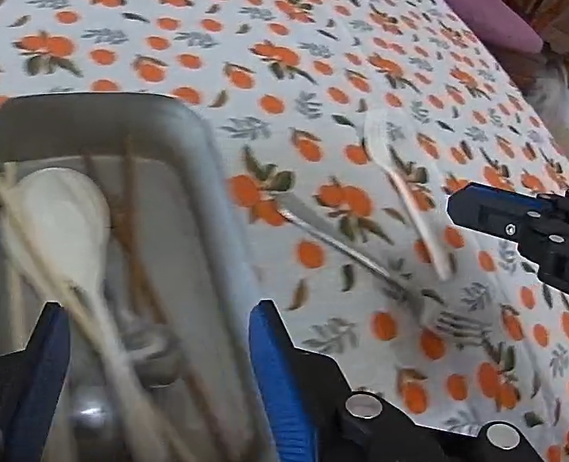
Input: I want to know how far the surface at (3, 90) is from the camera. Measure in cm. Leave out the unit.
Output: 28.7
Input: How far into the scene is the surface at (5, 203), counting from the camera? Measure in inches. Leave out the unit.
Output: 8.6
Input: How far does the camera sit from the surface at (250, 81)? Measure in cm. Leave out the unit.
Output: 39.2
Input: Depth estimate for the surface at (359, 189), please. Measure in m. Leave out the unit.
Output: 0.370
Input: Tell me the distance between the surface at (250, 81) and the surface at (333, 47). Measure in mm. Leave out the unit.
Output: 135
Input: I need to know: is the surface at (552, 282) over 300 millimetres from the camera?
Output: Nope
